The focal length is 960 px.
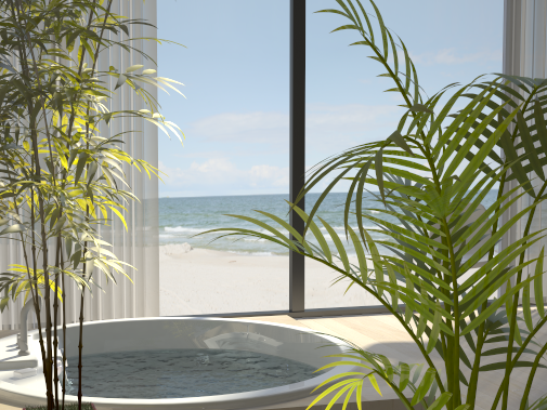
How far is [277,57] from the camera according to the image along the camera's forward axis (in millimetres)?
15863

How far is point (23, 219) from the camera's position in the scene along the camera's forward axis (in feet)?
16.3

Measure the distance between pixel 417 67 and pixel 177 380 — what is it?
1272 cm

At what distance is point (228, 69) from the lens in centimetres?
1575

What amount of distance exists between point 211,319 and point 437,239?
60.2 inches

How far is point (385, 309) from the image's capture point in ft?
18.7

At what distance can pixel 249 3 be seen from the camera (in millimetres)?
15749

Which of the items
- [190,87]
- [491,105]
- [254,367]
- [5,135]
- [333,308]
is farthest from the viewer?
[190,87]

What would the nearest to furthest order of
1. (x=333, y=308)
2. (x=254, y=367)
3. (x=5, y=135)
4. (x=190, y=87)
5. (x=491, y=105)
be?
(x=491, y=105) → (x=5, y=135) → (x=254, y=367) → (x=333, y=308) → (x=190, y=87)

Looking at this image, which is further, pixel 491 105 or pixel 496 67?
pixel 496 67

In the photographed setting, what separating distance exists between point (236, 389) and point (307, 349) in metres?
0.57

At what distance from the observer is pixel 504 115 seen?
1868 millimetres

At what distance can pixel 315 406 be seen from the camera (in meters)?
3.25

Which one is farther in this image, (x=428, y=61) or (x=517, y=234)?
(x=428, y=61)

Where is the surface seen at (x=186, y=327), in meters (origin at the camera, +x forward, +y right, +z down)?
(4.64, -0.42, 0.60)

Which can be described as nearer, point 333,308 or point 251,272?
point 333,308

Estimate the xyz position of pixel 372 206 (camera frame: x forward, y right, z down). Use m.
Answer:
(16.15, 1.65, 0.02)

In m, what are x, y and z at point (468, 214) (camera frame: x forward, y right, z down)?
(1.47, 0.30, 0.02)

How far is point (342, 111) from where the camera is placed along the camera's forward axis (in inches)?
631

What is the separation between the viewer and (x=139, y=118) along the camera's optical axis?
5085mm

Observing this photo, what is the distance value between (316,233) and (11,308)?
3.61 m

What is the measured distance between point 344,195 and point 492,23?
371 cm

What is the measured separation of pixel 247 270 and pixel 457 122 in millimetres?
14587
